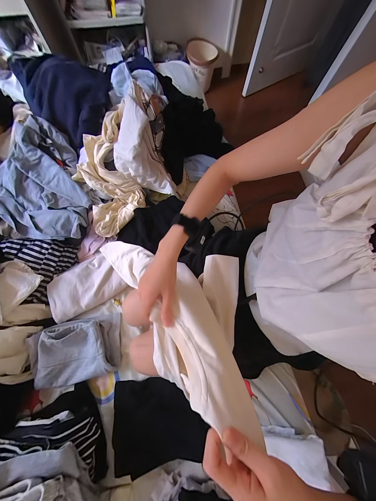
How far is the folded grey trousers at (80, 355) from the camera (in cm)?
48.2
